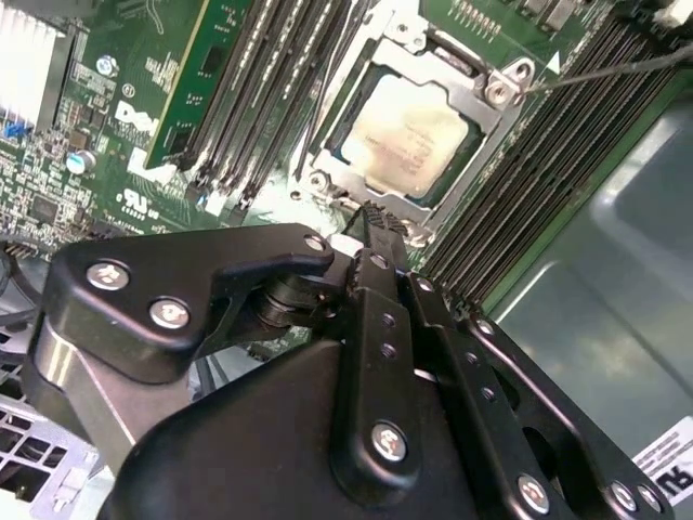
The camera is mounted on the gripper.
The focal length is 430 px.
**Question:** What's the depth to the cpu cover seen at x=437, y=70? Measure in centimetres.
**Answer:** 16.9 centimetres

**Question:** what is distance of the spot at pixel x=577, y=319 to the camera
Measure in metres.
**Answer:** 0.176 metres

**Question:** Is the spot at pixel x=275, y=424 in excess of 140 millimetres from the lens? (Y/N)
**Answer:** N

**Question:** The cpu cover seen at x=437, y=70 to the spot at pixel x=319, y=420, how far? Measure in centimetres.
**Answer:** 14.7 centimetres

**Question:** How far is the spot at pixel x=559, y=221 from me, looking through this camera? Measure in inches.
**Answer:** 8.0 inches

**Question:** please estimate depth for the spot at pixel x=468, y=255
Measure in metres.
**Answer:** 0.210 metres

